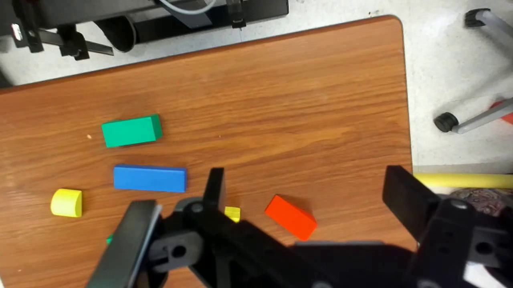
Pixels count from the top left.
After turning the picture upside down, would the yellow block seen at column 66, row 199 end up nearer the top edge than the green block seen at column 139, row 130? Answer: yes
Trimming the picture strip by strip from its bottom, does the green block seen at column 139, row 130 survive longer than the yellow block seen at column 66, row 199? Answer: yes
